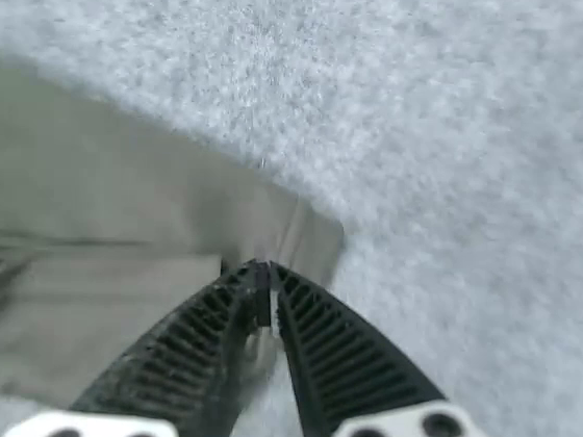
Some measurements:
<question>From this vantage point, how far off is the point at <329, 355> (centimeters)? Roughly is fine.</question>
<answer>Somewhere near 10 cm.</answer>
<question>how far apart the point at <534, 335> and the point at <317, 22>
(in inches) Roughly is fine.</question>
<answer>8 in or so.</answer>
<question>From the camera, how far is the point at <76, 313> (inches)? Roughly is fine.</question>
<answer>The camera is 8 in from the point at <76, 313>.</answer>
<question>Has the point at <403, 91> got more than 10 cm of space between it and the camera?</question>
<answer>Yes.</answer>
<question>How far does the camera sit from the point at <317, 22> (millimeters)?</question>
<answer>The point at <317, 22> sits about 211 mm away.</answer>
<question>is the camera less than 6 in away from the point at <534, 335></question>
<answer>No.</answer>
